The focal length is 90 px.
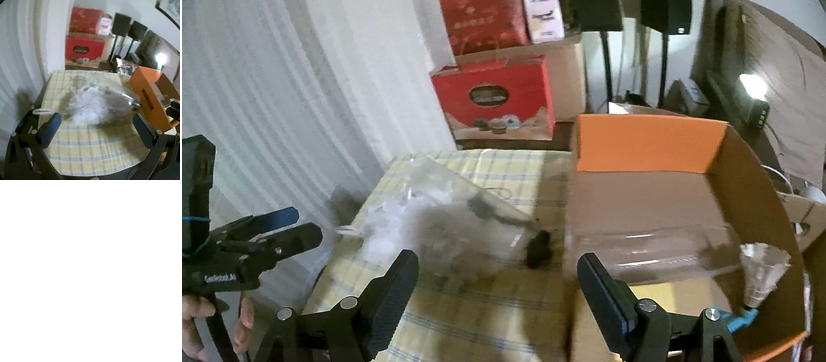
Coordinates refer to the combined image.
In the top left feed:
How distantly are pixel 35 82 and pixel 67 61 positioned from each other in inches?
13.48

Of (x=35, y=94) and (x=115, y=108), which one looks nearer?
(x=115, y=108)

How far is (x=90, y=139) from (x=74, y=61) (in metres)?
0.563

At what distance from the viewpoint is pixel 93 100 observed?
0.222 meters

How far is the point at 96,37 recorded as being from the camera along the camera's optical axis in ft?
1.817

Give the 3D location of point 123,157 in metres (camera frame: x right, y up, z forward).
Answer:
(0.090, -0.192, 0.173)

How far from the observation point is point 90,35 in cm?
53.8

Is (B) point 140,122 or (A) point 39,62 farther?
(A) point 39,62

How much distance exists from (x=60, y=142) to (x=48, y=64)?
0.934 ft

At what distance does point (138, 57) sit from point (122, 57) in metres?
0.239

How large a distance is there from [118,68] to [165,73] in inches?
27.89

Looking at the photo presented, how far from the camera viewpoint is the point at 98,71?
0.389 meters

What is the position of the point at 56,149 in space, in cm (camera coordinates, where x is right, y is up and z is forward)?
(-9.2, -15.7, 17.3)

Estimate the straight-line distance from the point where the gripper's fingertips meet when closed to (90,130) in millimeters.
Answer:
122

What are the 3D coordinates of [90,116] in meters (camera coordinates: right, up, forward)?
(0.001, -0.067, 0.207)

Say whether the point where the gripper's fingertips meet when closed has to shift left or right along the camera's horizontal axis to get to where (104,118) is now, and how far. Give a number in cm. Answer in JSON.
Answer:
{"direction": "right", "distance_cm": 2.6}

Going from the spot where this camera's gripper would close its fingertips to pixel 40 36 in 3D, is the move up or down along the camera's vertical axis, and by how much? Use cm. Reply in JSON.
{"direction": "up", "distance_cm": 20.7}

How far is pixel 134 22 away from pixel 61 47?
786mm

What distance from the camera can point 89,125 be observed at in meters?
0.232

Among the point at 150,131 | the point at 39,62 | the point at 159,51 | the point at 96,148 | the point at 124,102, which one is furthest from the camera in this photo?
the point at 159,51

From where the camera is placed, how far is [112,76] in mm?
382

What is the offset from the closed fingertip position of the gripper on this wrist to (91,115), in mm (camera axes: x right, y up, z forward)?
(-6, -30, 78)

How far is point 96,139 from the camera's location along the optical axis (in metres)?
0.206

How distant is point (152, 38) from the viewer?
69.8cm

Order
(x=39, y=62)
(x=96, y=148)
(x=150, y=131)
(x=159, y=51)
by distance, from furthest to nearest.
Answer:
(x=159, y=51) > (x=39, y=62) > (x=96, y=148) > (x=150, y=131)

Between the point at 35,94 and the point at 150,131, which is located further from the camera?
the point at 35,94

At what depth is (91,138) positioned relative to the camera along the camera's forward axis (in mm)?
208
